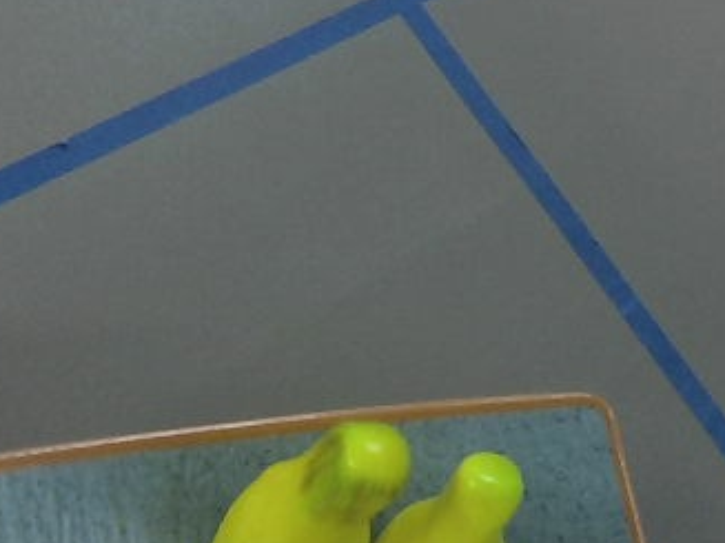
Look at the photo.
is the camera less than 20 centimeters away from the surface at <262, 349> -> no
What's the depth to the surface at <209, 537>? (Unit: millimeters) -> 237 millimeters
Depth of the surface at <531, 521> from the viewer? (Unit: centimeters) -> 26.0 centimeters
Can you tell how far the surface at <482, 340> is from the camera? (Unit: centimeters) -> 33.7 centimeters
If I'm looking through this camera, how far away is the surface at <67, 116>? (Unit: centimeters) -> 32.5 centimeters
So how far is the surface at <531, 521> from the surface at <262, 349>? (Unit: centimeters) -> 10.0 centimeters
